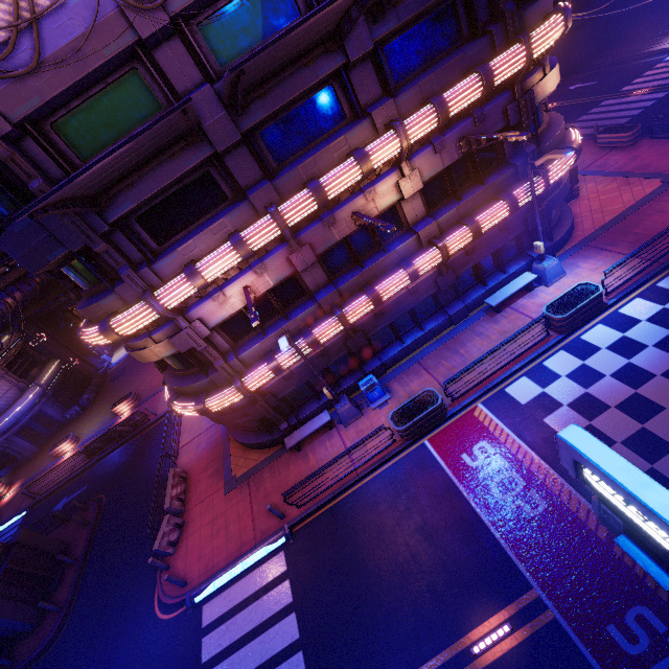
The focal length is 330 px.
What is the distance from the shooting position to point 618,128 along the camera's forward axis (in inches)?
821

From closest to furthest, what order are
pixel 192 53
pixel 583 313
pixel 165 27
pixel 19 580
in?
pixel 165 27
pixel 192 53
pixel 583 313
pixel 19 580

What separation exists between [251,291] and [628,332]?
46.6 feet

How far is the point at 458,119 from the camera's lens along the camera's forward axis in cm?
1255

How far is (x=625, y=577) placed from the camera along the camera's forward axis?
8.16 metres

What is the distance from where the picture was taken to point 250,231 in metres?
11.1

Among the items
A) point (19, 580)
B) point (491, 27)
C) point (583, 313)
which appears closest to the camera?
point (491, 27)

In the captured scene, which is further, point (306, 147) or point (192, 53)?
point (306, 147)

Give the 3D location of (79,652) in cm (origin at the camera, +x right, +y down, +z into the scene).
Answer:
(-1074, 1343, 1412)

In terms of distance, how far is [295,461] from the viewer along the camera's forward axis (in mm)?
15562

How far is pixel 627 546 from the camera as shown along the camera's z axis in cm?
391

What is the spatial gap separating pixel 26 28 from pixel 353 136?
29.1ft

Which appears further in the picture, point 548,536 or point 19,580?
point 19,580

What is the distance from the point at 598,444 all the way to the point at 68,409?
43130 millimetres

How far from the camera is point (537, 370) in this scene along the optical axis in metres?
13.1

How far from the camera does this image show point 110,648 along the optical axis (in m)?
13.6

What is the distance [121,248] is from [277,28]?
8.45m

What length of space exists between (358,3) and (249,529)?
17.9m

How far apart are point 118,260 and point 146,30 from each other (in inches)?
248

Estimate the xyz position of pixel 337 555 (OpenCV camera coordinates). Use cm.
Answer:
(9, 782, 1183)

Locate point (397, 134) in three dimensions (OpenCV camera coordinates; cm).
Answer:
(210, -664, 1110)

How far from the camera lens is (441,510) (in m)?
11.2

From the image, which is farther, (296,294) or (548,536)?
(296,294)
